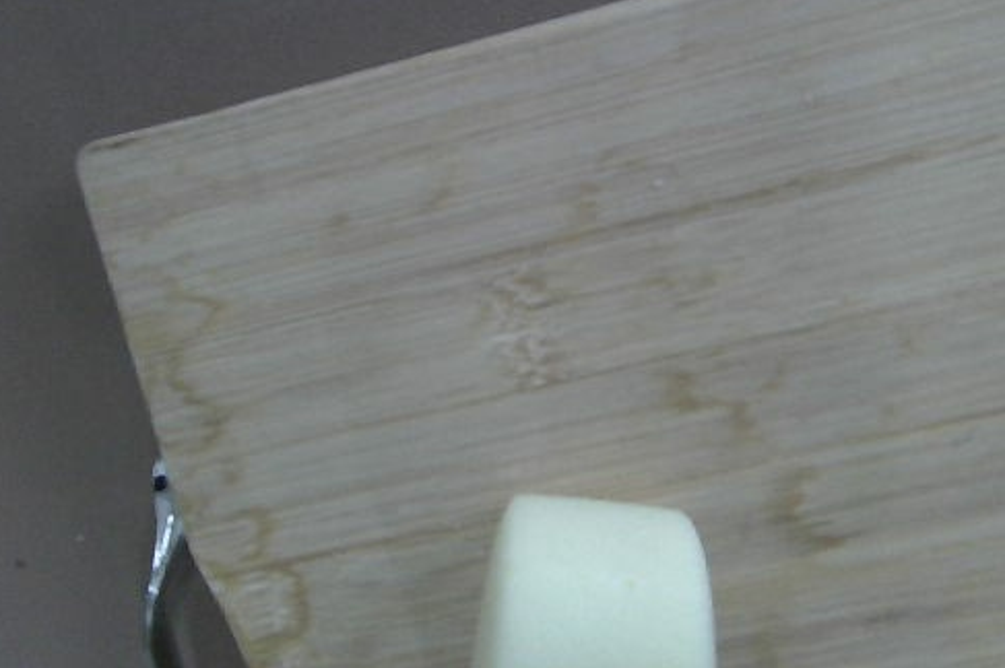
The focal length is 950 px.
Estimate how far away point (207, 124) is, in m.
0.168
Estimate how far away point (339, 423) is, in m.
0.171
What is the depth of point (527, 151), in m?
0.164
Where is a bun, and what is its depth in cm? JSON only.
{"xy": [595, 611], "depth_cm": 13.9}
